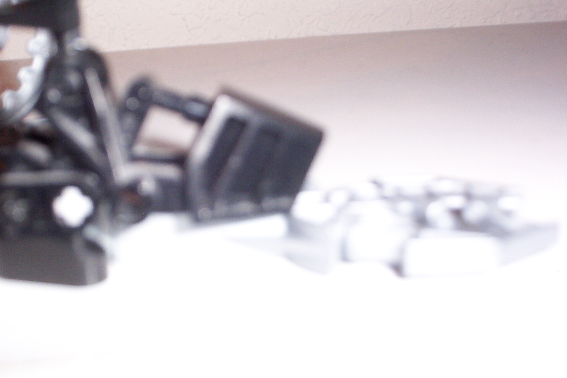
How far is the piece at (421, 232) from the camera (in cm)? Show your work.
Edges: (289, 226), (557, 226)
True size ≈ 4.2 cm
Size in the image = 557 − 289 = 268 px
Focal length ≈ 800 px
Distance = focal length × true size ÷ size in the image = 800 × 4.2 ÷ 268 = 12.5 cm
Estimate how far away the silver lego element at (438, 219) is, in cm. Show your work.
Edges: (287, 228), (558, 228)
True size ≈ 4.2 cm
Size in the image = 558 − 287 = 271 px
Distance = focal length × true size ÷ size in the image = 800 × 4.2 ÷ 271 = 12.4 cm
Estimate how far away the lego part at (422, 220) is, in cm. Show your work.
Edges: (289, 225), (557, 225)
True size ≈ 4.2 cm
Size in the image = 557 − 289 = 268 px
Distance = focal length × true size ÷ size in the image = 800 × 4.2 ÷ 268 = 12.5 cm
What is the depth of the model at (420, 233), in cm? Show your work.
Edges: (287, 228), (558, 228)
True size ≈ 4.2 cm
Size in the image = 558 − 287 = 271 px
Distance = focal length × true size ÷ size in the image = 800 × 4.2 ÷ 271 = 12.4 cm
